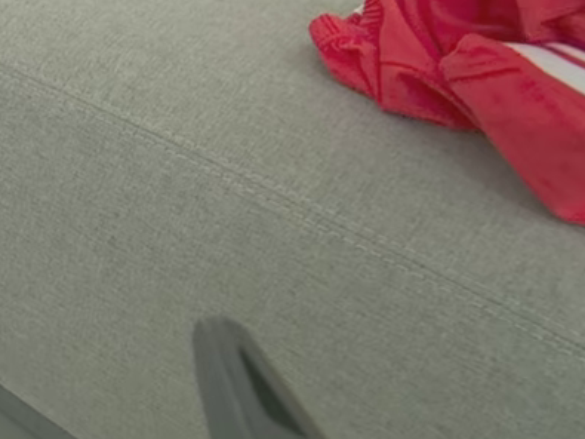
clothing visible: yes
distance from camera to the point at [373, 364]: 35.3 centimetres
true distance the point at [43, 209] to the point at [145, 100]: 8.5 centimetres
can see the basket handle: no
